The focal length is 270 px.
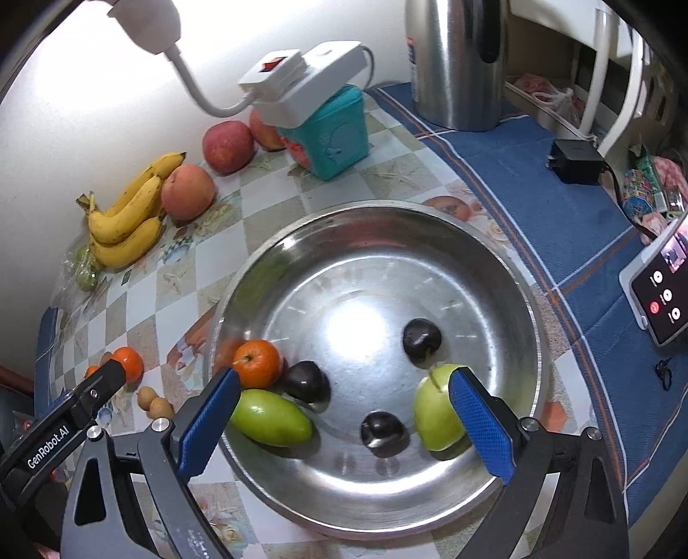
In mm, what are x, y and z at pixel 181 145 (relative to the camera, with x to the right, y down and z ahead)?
(-258, -241, 314)

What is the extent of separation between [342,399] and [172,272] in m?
0.238

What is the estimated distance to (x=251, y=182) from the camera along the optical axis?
293 millimetres

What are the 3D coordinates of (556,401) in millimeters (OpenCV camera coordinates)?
(158, 78, 135)

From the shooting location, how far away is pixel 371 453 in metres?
0.157

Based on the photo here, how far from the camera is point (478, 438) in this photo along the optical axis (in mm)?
77

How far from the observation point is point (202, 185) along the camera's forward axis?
0.867 feet

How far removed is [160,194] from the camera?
279mm

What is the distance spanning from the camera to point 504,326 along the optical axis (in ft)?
0.517

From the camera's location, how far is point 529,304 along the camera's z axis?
0.138 meters

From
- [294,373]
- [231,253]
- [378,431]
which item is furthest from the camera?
[231,253]

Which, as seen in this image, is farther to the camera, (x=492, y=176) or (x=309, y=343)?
(x=492, y=176)

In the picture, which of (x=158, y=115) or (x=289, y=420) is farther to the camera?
(x=158, y=115)

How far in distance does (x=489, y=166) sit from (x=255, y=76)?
0.794 feet

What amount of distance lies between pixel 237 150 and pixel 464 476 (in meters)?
0.402

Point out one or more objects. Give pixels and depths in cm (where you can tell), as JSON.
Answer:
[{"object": "power strip", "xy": [300, 81], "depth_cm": 15.4}, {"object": "plug-in lamp", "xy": [145, 21]}, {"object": "phone", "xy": [660, 301]}, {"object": "steel basin", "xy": [508, 267], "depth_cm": 15.1}, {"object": "bowl", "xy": [526, 310], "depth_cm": 14.0}, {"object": "steel kettle", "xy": [455, 64]}]

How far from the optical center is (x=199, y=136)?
31.6 cm

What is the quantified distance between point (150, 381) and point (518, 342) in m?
0.335
